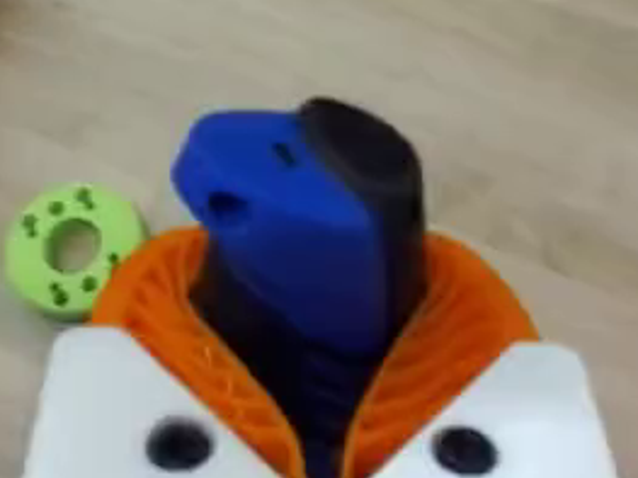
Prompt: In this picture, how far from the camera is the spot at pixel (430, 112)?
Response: About 58.9 cm

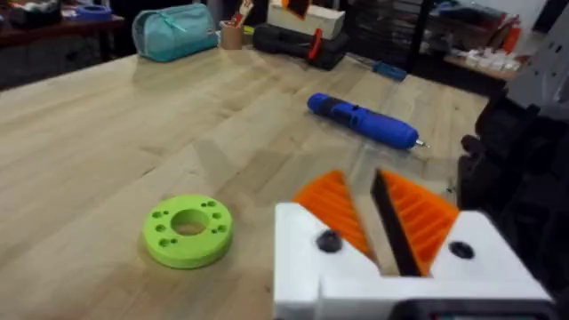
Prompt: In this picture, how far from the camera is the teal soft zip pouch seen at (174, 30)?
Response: About 70.1 cm

